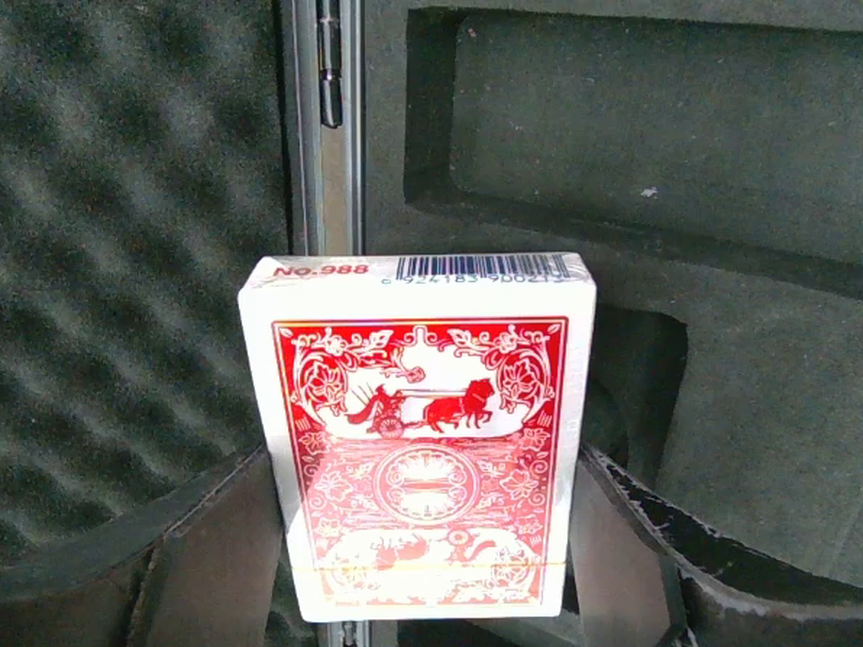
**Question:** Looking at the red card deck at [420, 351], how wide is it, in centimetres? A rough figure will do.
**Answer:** 6 centimetres

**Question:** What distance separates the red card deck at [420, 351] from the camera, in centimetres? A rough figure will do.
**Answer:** The red card deck at [420, 351] sits about 11 centimetres away.

